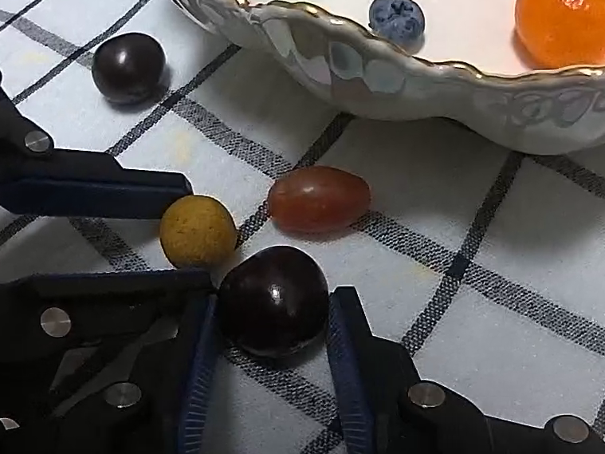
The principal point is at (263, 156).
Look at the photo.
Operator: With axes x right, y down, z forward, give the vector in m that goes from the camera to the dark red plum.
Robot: (0.000, 0.033, 0.112)
